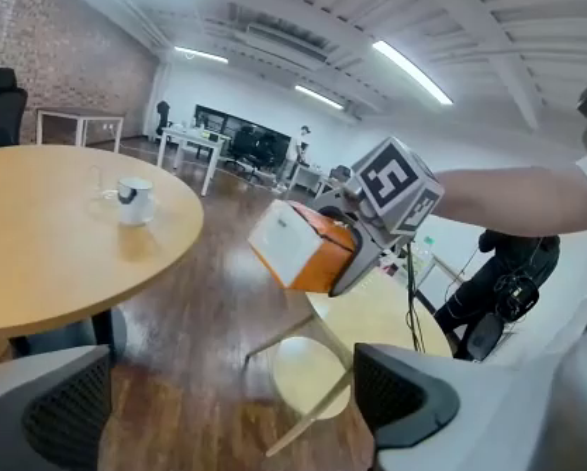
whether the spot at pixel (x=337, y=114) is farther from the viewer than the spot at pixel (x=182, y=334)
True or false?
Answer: True
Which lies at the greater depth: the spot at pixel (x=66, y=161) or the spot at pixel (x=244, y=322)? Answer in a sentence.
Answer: Between the spot at pixel (x=66, y=161) and the spot at pixel (x=244, y=322), the object deeper in the scene is the spot at pixel (x=244, y=322).
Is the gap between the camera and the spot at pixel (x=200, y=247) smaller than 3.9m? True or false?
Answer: True
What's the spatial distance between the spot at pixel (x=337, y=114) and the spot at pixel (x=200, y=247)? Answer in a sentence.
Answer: Between the spot at pixel (x=337, y=114) and the spot at pixel (x=200, y=247), the distance is 5.60m.
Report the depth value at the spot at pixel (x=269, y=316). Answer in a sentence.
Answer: From the lens, the spot at pixel (x=269, y=316) is about 1.39m away.
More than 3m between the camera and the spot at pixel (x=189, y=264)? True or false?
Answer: False
